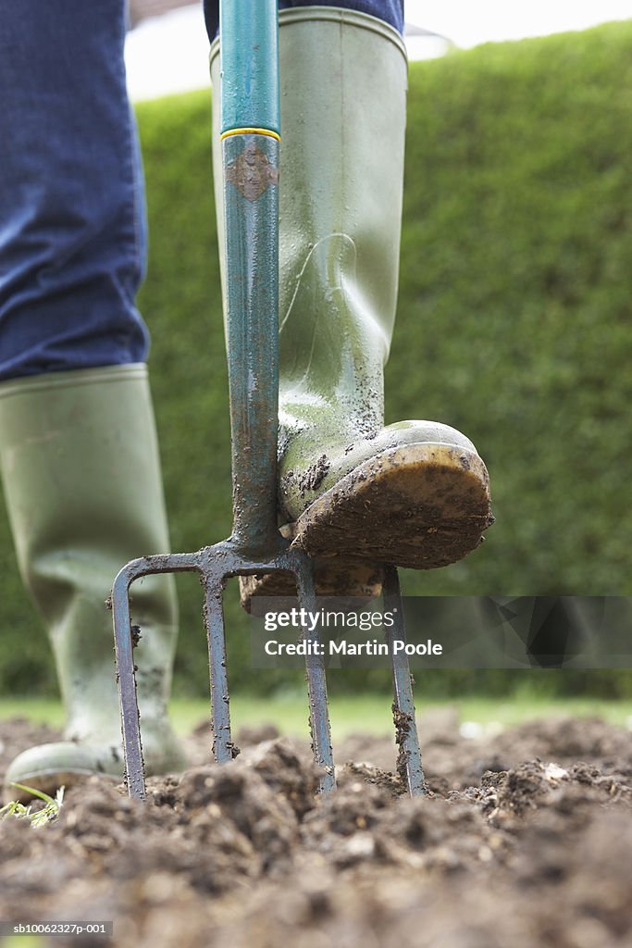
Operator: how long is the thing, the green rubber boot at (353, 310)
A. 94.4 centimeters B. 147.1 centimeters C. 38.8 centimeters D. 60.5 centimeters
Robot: C
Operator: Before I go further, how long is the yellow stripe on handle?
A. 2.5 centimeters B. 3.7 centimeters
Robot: B
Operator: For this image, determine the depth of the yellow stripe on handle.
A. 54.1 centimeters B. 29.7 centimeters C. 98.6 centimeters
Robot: C
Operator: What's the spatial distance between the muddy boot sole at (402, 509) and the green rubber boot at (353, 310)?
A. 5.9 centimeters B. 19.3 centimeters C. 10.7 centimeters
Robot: B
